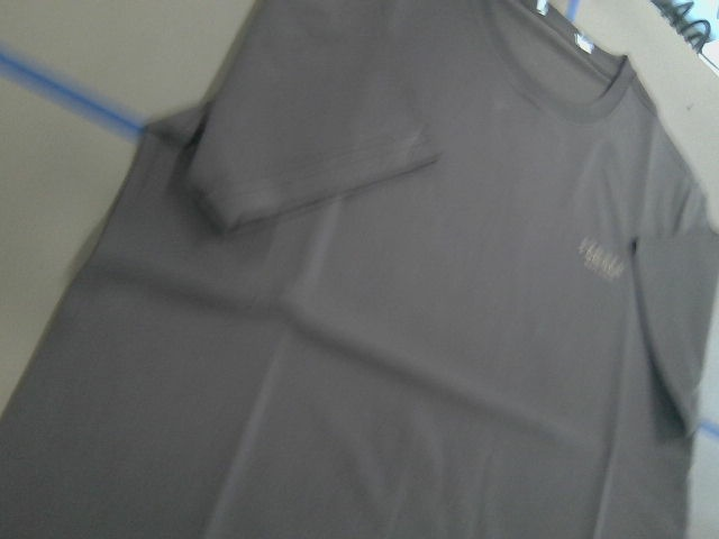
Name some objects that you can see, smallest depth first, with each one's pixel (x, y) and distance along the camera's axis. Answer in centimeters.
- blue tape strip: [21, 71], 24.8 cm
- gray t-shirt: [411, 268], 34.1 cm
- blue tape strip: [707, 427], 48.2 cm

